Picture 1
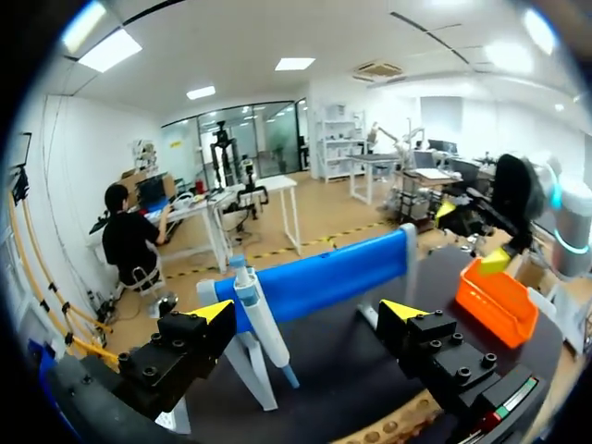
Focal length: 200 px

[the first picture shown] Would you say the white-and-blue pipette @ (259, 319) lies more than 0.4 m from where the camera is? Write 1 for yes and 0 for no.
0

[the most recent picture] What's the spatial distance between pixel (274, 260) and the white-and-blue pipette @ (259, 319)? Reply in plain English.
Taking depth into account, pixel (274, 260) and the white-and-blue pipette @ (259, 319) are 1.83 m apart.

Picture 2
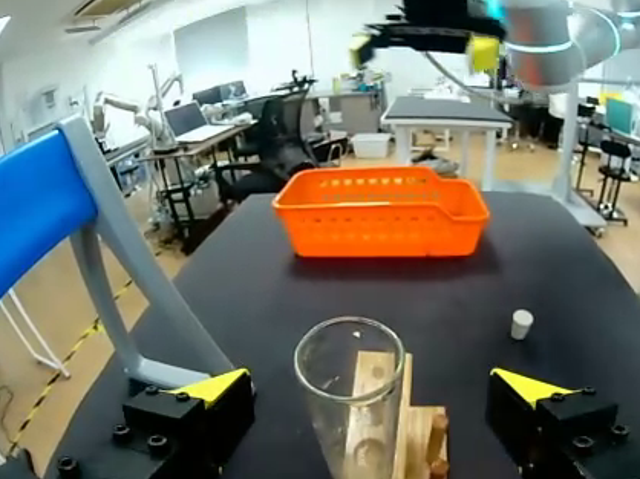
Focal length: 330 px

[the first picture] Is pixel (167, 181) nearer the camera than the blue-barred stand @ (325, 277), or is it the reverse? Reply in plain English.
Looking at pixel (167, 181) and the blue-barred stand @ (325, 277), what sits nearer the lens is the blue-barred stand @ (325, 277).

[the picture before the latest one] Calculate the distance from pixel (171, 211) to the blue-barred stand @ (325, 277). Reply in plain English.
The vector from pixel (171, 211) to the blue-barred stand @ (325, 277) has a length of 1.71 m.

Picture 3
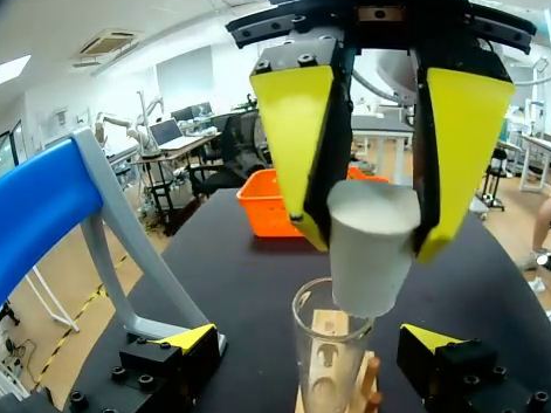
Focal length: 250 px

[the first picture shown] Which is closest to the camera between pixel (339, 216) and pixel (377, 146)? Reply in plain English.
Of pixel (339, 216) and pixel (377, 146), the camera is closer to pixel (339, 216).

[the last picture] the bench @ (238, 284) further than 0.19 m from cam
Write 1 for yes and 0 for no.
1

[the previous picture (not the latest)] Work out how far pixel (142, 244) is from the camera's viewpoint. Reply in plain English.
The distance between the camera and pixel (142, 244) comes out to 0.21 m.

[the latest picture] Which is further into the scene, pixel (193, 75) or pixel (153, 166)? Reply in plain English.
Between pixel (193, 75) and pixel (153, 166), the more distant from the lens is pixel (193, 75).

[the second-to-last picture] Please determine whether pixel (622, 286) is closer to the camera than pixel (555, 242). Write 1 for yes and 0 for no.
1

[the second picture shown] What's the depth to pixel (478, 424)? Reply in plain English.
Measured from the camera, pixel (478, 424) is 0.21 m away.

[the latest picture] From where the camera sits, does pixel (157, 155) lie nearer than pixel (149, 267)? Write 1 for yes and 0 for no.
0

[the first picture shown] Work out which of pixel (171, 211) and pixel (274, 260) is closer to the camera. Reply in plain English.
Of pixel (171, 211) and pixel (274, 260), the shallower in depth is pixel (171, 211).

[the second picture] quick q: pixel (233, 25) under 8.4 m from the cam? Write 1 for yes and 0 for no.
1

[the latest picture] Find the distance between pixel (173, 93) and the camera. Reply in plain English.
Seen from the camera, pixel (173, 93) lies at a depth of 5.34 m.

